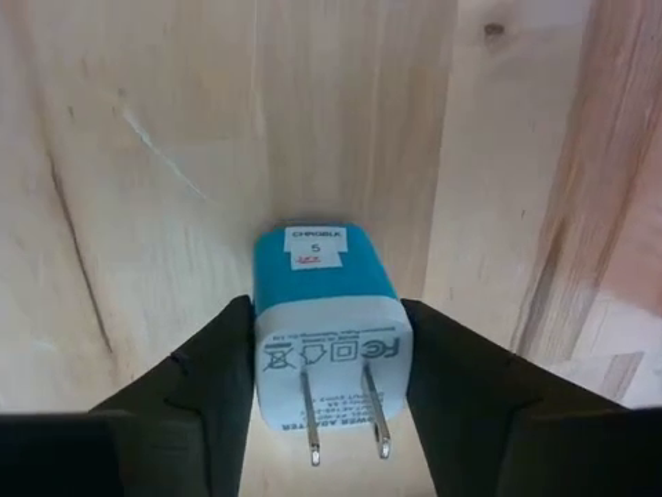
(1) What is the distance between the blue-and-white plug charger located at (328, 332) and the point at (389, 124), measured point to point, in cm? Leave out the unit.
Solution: 5.4
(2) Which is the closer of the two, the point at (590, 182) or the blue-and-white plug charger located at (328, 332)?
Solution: blue-and-white plug charger located at (328, 332)
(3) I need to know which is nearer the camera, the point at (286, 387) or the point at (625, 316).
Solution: point at (286, 387)
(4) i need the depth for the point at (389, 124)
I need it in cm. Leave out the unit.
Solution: 11.2
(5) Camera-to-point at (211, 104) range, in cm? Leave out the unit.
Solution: 10.1
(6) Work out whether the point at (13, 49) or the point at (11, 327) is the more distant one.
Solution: point at (11, 327)
